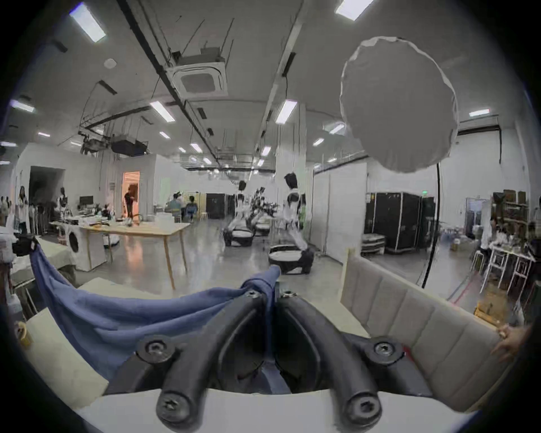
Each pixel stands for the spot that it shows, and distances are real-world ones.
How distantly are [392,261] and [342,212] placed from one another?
5.482ft

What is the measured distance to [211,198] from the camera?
7.366 m

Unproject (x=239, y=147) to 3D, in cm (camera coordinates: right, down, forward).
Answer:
(-174.5, -382.2, 825.7)

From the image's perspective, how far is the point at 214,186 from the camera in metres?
7.341

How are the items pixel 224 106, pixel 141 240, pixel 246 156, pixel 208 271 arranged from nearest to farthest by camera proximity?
pixel 208 271 < pixel 141 240 < pixel 224 106 < pixel 246 156

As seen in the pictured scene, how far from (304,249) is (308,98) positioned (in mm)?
5585

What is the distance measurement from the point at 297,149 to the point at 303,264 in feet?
15.635

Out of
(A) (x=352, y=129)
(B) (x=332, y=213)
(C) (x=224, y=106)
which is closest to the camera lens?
(A) (x=352, y=129)

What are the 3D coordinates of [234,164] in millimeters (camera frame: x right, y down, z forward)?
(-2013, -2896, 8380)

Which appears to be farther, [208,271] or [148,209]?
[148,209]

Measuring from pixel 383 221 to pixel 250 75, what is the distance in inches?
226.28

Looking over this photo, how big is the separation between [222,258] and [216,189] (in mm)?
5103

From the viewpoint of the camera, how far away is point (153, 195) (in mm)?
5601

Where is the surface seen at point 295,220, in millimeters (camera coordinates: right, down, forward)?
(364, 48, 2344)

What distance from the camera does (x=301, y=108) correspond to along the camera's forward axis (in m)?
5.538

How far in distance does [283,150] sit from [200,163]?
455.2cm

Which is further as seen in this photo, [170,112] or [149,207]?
[149,207]

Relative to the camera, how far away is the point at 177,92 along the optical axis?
2696 millimetres

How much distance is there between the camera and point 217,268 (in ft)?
8.426

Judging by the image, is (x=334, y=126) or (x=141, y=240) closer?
(x=141, y=240)

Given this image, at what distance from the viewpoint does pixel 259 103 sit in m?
5.398

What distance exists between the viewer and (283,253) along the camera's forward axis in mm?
2440

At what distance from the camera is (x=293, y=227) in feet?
8.189
